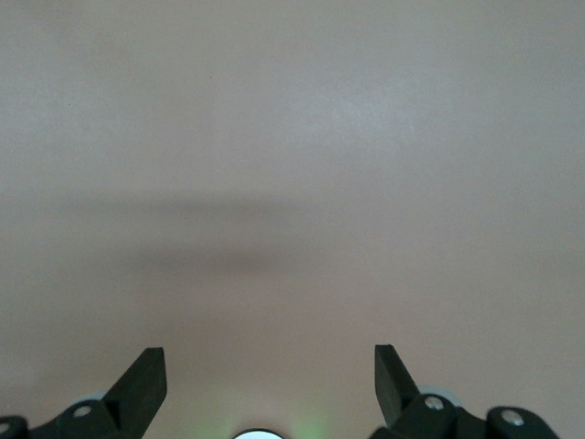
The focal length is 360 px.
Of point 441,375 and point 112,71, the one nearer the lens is point 112,71.
